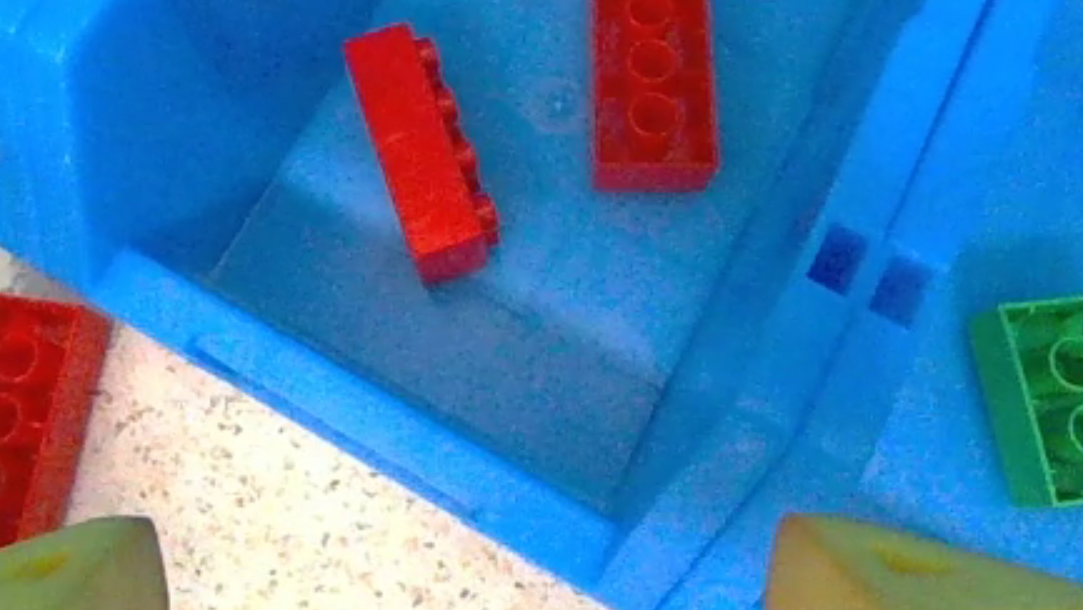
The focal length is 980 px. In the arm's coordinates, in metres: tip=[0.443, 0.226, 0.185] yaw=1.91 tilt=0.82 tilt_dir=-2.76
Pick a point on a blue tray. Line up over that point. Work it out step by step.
Blue tray: pixel (398, 421)
Where the gripper would land: (495, 571)
Gap right in the picture ≈ -0.019 m
Gap up in the picture ≈ 0.030 m
Picture right, in the arm's axes = (cos(yaw), sin(yaw)) = (cos(1.91), sin(1.91)) = (-0.333, 0.943)
Picture up, in the arm's axes = (-sin(yaw), cos(yaw)) = (-0.943, -0.333)
Move = gap right × picture right + gap up × picture up = -0.019 × (-0.333, 0.943) + 0.030 × (-0.943, -0.333) = (-0.022, -0.028) m
New position = tip + move = (0.443, 0.226) + (-0.022, -0.028) = (0.421, 0.198) m
Length of the move = √((-0.022)² + (-0.028)²) = 0.036 m
Lined up before the move (within 0.02 m)? 0.036 ≥ 0.02, so no
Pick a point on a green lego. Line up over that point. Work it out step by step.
Green lego: pixel (1076, 393)
Where the gripper would land: (495, 571)
Gap right in the picture ≈ 0.141 m
Gap up in the picture ≈ 0.038 m
Picture right, in the arm's axes = (cos(yaw), sin(yaw)) = (cos(1.91), sin(1.91)) = (-0.333, 0.943)
Picture up, in the arm's axes = (-sin(yaw), cos(yaw)) = (-0.943, -0.333)
Move = gap right × picture right + gap up × picture up = 0.141 × (-0.333, 0.943) + 0.038 × (-0.943, -0.333) = (-0.083, 0.120) m
New position = tip + move = (0.443, 0.226) + (-0.083, 0.120) = (0.360, 0.346) m
Length of the move = √((-0.083)² + 0.120²) = 0.146 m
Lined up before the move (within 0.02 m)? 0.146 ≥ 0.02, so no
